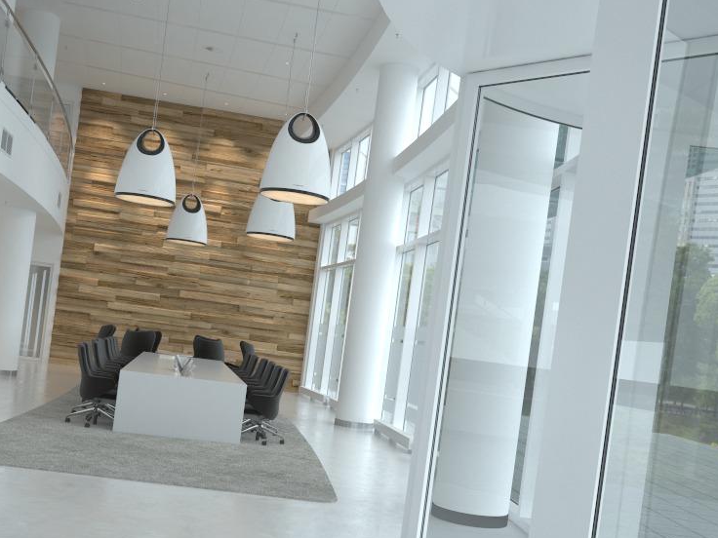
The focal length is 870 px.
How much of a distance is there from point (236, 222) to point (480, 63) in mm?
16806

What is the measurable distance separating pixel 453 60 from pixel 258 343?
16.8 meters

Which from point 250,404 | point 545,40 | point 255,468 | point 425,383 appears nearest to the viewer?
point 545,40

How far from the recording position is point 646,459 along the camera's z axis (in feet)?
7.13

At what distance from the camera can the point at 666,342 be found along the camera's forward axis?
2191 mm

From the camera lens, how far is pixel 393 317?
15.4 meters

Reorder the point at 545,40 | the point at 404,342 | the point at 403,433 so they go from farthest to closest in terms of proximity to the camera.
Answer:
the point at 404,342 → the point at 403,433 → the point at 545,40

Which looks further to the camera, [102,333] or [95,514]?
[102,333]

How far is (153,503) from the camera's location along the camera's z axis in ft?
21.0

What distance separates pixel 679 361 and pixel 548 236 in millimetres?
2792

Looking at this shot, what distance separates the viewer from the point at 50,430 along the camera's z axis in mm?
9402

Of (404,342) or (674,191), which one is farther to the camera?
(404,342)

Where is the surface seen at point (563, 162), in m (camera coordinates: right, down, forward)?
(1.14, -0.59, 4.93)

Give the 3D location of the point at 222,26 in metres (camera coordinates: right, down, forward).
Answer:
(-2.43, -4.29, 15.83)

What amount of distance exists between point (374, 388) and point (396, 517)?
741 centimetres

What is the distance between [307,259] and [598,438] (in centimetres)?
1976

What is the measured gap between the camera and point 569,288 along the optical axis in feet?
7.72

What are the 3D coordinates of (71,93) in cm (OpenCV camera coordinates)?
(-693, -422, 2121)

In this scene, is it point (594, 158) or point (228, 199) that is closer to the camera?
point (594, 158)

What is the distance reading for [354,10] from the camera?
14.3 metres

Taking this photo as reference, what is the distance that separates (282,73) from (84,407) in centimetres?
887

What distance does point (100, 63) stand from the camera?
62.5 ft

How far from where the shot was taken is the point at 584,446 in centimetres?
225
